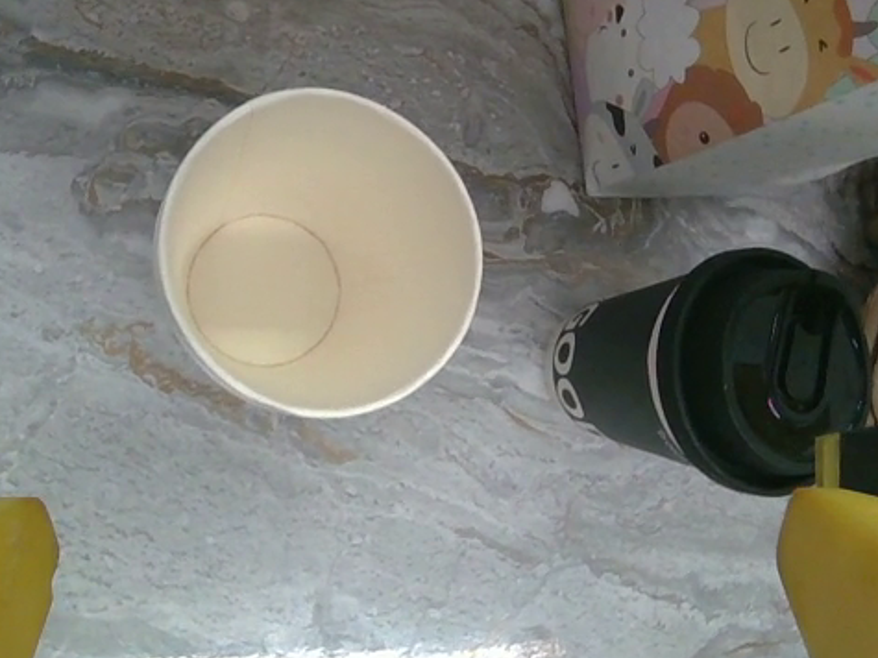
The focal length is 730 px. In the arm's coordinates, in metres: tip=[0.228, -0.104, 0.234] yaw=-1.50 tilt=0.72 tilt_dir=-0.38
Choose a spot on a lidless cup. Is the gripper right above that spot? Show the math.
Lidless cup: pixel (320, 252)
Spot straight below the gripper: (223, 442)
Gap right in the image ≈ 0.034 m
Gap up in the image ≈ 0.077 m
Image right, in the arm's axes = (cos(yaw), sin(yaw)) = (cos(-1.50), sin(-1.50)) = (0.071, -0.997)
Image up, in the arm's axes = (-sin(yaw), cos(yaw)) = (0.997, 0.071)
Move = gap right * image right + gap up * image up = 0.034 * (0.071, -0.997) + 0.077 * (0.997, 0.071) = (0.079, -0.028) m
Target = tip + move = (0.228, -0.104) + (0.079, -0.028) = (0.307, -0.132) m
Distance to move = sqrt(0.079^2 + (-0.028)^2) = 0.084 m
Lined up (within 0.02 m)? 0.084 >= 0.02, so no
